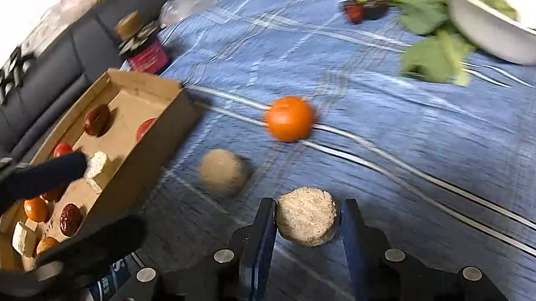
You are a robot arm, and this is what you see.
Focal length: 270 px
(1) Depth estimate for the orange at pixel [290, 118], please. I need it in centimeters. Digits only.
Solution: 17.2
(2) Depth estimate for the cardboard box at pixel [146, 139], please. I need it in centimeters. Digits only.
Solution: 17.2
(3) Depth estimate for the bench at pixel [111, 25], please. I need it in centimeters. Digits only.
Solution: 78.6
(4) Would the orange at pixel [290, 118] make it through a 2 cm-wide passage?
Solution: no
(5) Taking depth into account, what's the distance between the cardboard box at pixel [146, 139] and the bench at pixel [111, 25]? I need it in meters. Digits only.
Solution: 1.027
